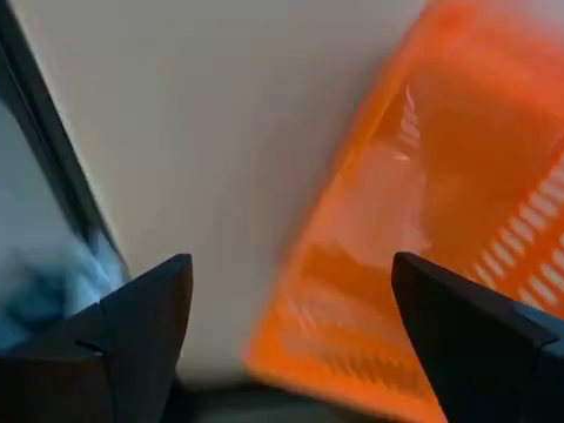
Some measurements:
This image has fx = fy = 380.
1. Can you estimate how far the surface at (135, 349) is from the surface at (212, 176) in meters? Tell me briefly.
Just about 0.137 m.
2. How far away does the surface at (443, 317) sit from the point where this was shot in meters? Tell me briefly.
Close to 0.086 m.
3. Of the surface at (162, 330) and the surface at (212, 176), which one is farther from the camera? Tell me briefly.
Farther: the surface at (212, 176)
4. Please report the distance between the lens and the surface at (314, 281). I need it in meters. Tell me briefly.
Close to 0.222 m.
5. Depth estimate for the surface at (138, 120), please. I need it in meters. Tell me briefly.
Somewhere near 0.183 m.
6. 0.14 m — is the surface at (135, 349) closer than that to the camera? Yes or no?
Yes
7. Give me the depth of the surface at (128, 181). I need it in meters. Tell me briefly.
Approximately 0.199 m.
